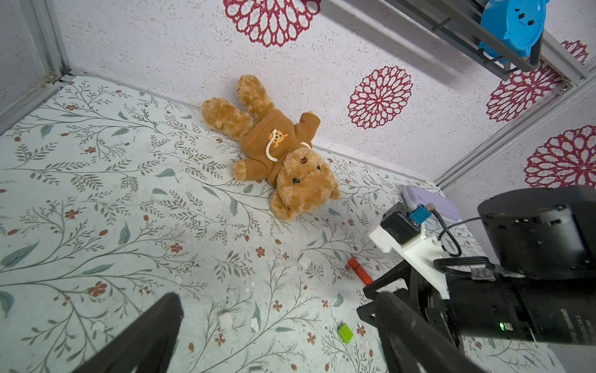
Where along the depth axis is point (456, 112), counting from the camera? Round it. Its depth is about 0.63 metres.
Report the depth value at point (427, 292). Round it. Somewhere near 0.23 metres.
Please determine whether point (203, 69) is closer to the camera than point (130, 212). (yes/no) no
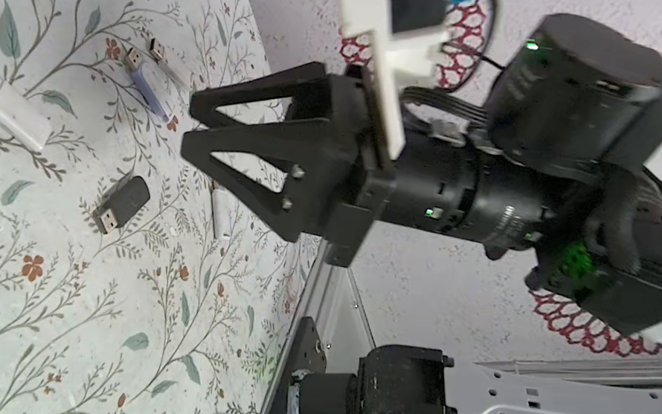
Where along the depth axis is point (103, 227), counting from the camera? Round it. Its depth is about 0.30 metres.
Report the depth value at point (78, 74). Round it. Somewhere near 0.30 metres.
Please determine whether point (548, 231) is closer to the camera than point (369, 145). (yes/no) no
